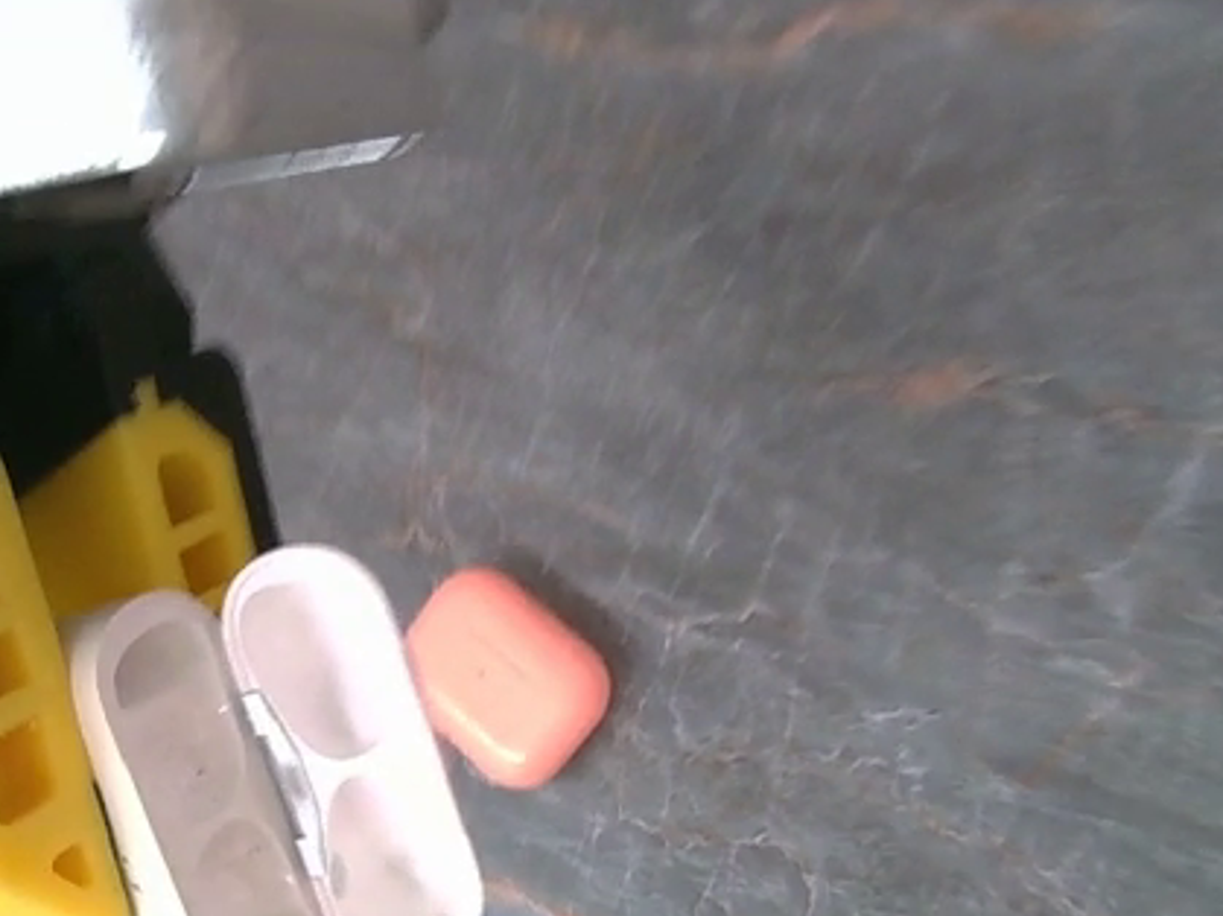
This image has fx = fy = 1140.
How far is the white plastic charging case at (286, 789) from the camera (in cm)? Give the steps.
Real size ≈ 4.1 cm
Edge pixels: (116, 846), (432, 741)
Size in the image = sqrt((432 - 116)^2 + (846 - 741)^2) = 333 px
Depth = focal length * real size / size in the image = 1140 * 4.1 / 333 = 14.0 cm
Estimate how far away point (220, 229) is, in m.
0.402
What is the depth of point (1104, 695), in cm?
26.4
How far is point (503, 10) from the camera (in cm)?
36.7
